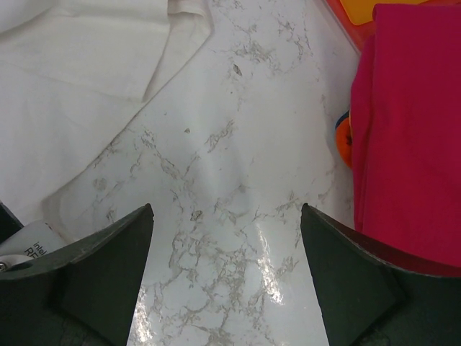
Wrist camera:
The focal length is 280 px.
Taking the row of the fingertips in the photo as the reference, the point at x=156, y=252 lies below it.
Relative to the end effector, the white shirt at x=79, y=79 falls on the left.
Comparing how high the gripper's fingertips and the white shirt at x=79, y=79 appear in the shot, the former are lower.
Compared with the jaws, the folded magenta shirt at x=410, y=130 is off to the right.
